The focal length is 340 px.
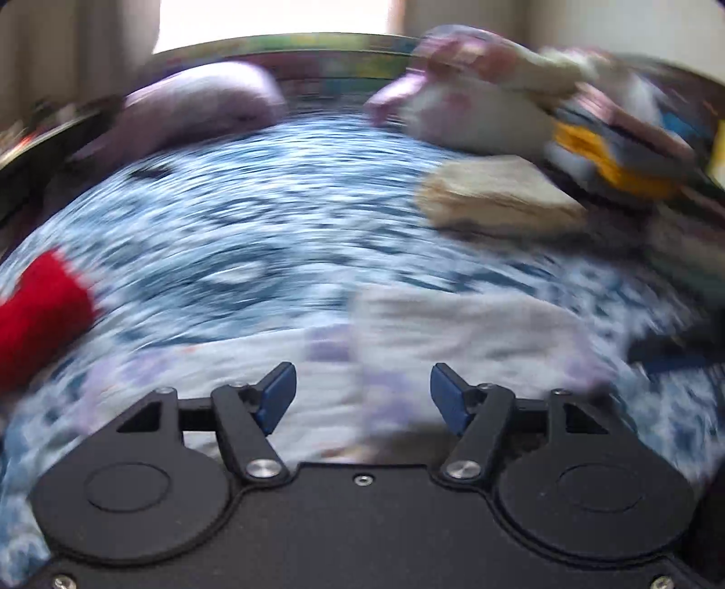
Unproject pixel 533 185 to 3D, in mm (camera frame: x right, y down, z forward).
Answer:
(298, -188, 521)

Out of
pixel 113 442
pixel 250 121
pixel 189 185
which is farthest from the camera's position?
pixel 250 121

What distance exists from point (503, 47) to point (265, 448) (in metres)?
0.976

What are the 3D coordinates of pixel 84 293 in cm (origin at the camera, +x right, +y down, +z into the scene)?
(-32.4, 0.2, 29.2)

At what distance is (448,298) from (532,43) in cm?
207.5

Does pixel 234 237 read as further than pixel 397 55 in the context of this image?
No

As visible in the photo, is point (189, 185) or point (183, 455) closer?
point (183, 455)

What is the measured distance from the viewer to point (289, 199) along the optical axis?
57.4cm

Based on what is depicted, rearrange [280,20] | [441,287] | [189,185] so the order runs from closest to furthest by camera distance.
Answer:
[441,287]
[189,185]
[280,20]

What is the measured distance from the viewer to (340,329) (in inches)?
11.99

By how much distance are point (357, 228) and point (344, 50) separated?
1.426 meters

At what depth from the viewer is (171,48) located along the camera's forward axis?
114.4cm

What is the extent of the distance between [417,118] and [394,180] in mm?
481

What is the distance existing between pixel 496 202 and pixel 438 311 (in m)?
0.297

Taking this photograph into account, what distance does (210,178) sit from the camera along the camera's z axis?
2.253 feet

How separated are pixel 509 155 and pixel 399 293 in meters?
0.844

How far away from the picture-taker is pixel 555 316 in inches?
11.02

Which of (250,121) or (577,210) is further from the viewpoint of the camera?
(250,121)

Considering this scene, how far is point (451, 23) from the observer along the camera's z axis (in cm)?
137.7

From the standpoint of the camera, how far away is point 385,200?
0.569 meters

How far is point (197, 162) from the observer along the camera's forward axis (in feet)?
2.654

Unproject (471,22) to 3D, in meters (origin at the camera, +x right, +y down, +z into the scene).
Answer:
(0.608, -1.518, 1.381)

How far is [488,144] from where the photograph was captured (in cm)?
88.7
